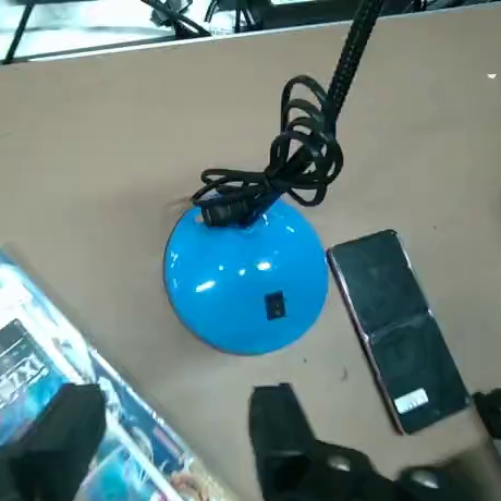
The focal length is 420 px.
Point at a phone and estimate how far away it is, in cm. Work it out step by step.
Location: (413, 365)
Endpoints: (357, 240), (436, 420)
Apparent size = sqrt((436 - 357)^2 + (420 - 240)^2) = 197 px
Physical size: about 16.6 cm
Distance = focal length * physical size / apparent size = 420 * 16.6 / 197 = 35.4 cm
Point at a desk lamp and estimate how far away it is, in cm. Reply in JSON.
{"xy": [243, 261], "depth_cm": 35.3}
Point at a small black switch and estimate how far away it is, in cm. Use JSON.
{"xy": [272, 300], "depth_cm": 31.4}
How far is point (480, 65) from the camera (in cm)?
47.2
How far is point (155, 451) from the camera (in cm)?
30.1
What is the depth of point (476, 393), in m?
0.370
